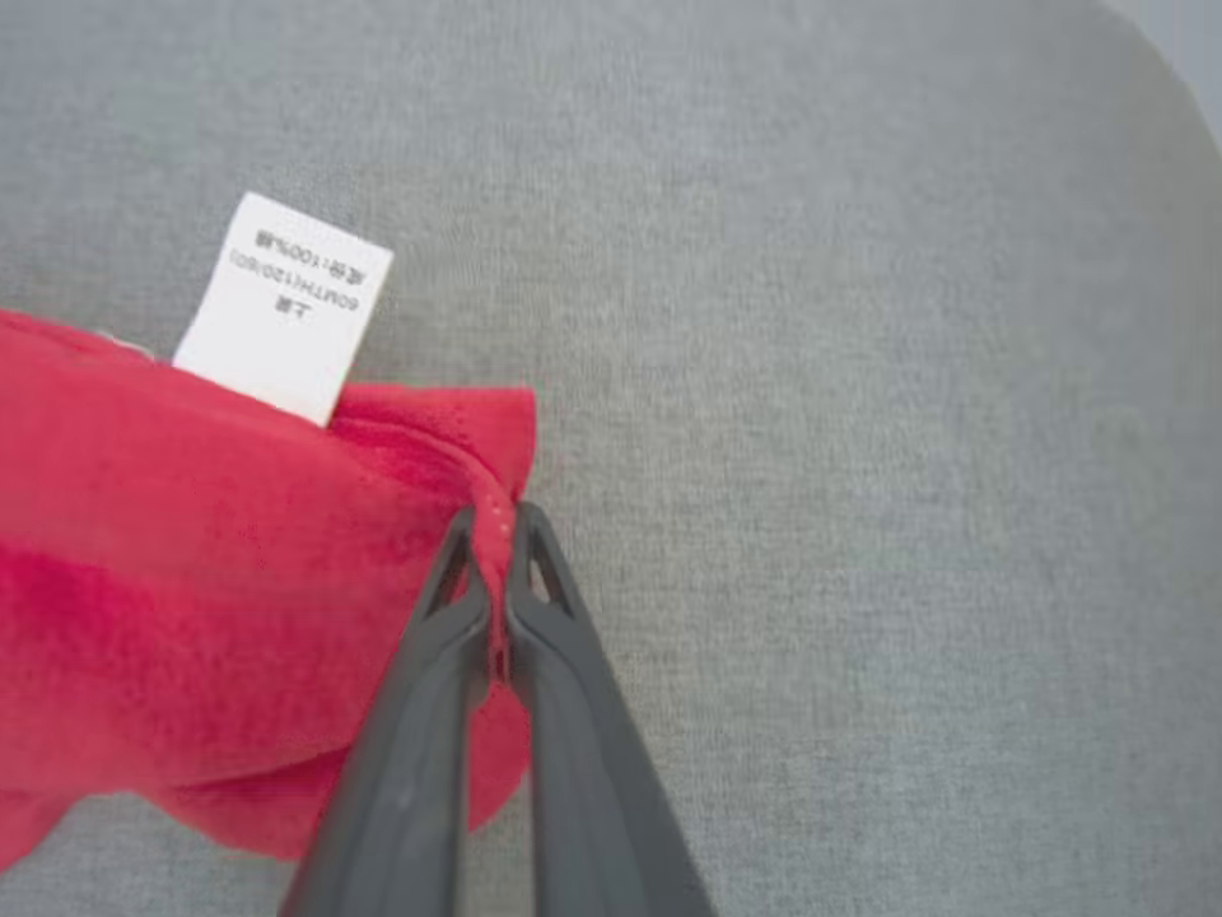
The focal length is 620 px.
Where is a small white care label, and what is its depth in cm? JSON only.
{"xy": [285, 310], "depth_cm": 11.5}
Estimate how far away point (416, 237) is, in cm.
17.1
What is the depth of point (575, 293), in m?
0.170
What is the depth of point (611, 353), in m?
0.165
